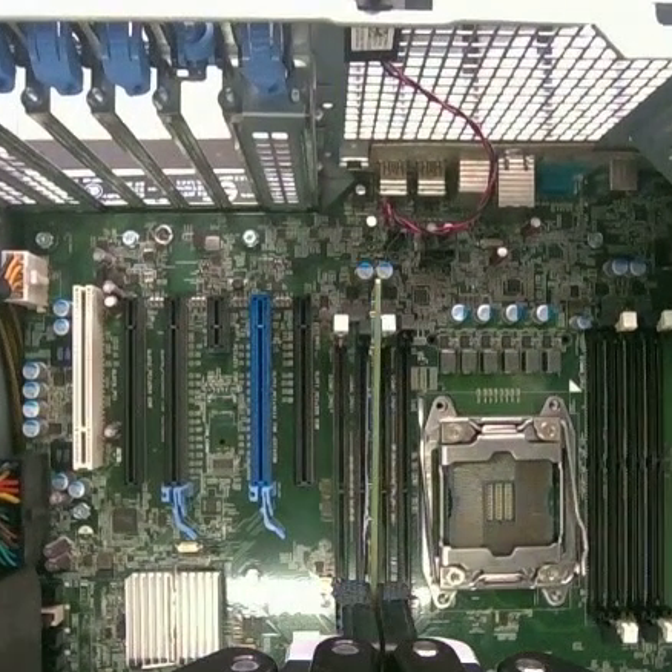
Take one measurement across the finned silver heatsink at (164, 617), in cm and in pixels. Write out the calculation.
Real size ≈ 4.6 cm
Endpoints: (126, 619), (224, 616)
Size in pixels = √((224 - 126)² + (619 - 616)²) = 98 px
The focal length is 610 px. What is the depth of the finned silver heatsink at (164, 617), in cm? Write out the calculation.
Depth = focal length · real size / size in pixels = 610 · 4.6 / 98 = 28.6 cm
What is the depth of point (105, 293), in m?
0.285
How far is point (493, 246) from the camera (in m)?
0.297
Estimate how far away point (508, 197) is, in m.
0.270
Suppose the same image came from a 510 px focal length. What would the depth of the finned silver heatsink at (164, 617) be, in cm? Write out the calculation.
Depth = focal length · real size / size in pixels = 510 · 4.6 / 98 = 23.9 cm
